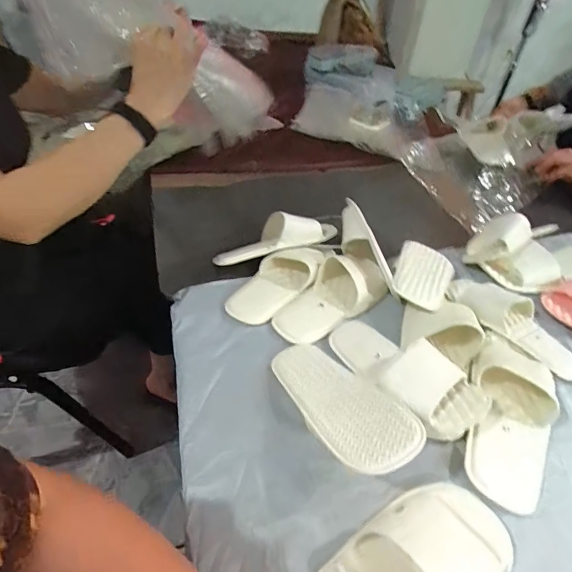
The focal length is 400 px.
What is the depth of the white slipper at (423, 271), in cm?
69.1
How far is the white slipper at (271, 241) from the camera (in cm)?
73.8
